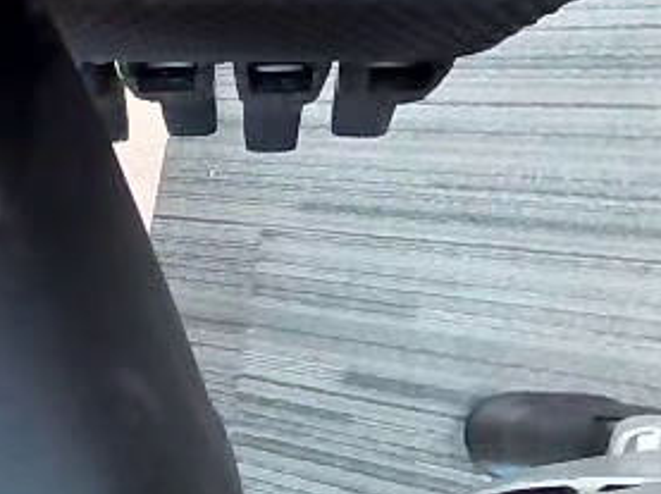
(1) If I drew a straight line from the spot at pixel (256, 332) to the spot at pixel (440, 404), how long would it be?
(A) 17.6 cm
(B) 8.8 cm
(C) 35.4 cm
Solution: A
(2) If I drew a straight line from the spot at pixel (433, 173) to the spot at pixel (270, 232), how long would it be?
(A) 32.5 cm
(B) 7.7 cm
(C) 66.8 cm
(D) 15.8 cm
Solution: D
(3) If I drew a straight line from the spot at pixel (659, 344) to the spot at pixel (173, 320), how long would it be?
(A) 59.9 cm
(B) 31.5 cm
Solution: A
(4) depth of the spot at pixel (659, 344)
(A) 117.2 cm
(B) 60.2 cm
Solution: B
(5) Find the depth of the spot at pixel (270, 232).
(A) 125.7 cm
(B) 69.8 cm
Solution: B
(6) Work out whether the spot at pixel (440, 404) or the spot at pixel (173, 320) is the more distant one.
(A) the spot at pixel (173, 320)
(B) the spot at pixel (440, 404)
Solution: B
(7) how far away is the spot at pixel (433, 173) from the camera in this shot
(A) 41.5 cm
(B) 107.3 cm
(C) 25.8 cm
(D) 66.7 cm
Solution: D
